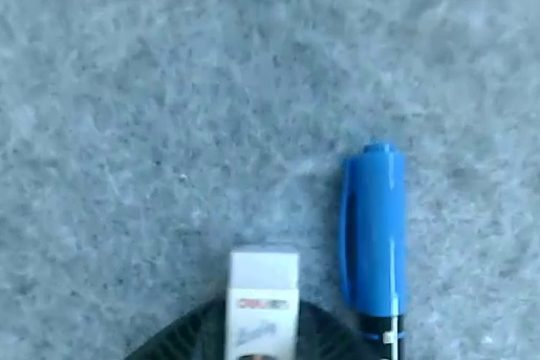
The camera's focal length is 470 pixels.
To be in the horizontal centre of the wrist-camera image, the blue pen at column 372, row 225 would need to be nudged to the left.
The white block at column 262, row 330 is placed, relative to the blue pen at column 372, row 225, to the left in this shot.
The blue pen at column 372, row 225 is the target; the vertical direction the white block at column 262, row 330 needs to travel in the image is up.
